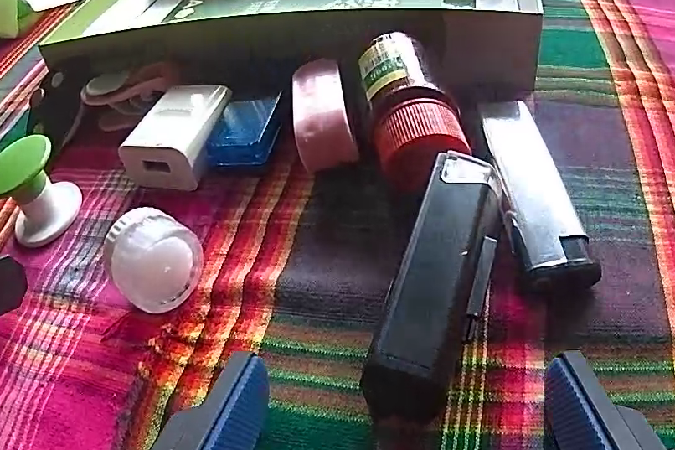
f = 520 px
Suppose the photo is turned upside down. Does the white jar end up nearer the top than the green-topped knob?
Yes
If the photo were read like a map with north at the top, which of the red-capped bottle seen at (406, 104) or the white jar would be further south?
The white jar
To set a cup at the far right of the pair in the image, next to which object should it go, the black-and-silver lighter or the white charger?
The black-and-silver lighter
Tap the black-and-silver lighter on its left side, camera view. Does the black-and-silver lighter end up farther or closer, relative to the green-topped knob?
Farther
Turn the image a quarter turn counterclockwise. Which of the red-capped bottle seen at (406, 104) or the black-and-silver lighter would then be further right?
The black-and-silver lighter
